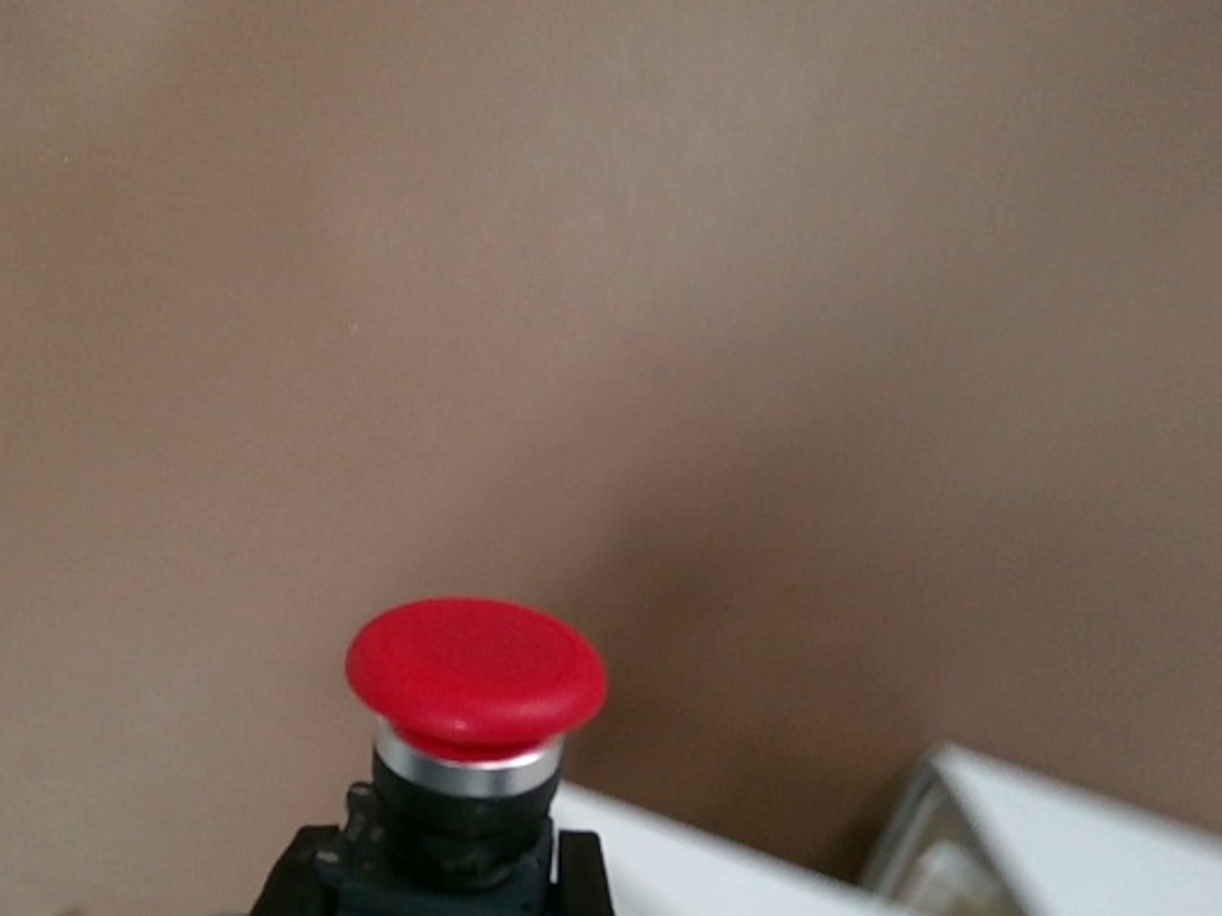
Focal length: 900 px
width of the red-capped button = 3.6 centimeters
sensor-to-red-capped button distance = 12.4 centimeters
